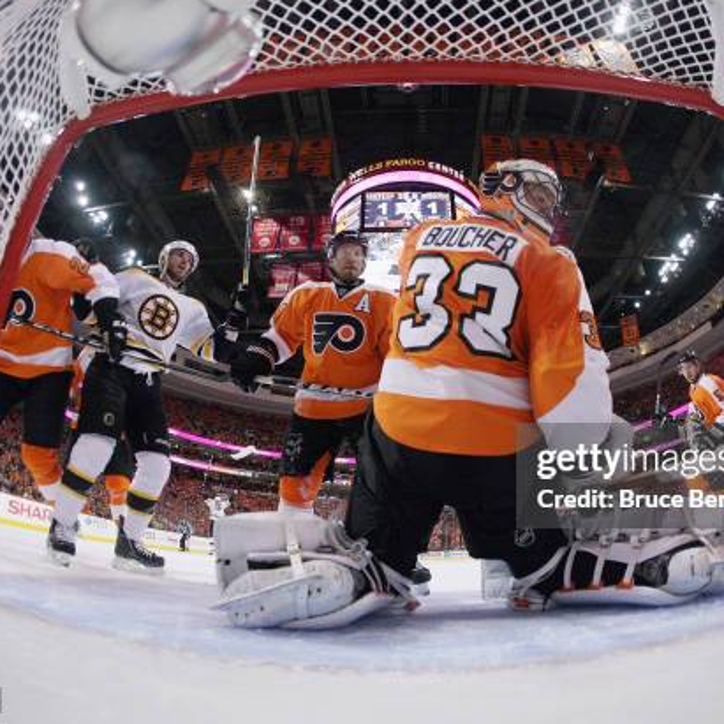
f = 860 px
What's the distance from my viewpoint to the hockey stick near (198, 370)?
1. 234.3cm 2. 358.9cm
2. 358.9cm
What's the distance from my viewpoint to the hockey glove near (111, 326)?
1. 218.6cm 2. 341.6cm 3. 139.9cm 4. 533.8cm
2. 341.6cm
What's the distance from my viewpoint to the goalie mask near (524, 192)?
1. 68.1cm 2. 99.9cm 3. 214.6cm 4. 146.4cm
3. 214.6cm
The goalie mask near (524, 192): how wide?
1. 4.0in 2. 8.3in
2. 8.3in
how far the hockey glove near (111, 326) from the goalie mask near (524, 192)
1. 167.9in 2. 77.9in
2. 77.9in
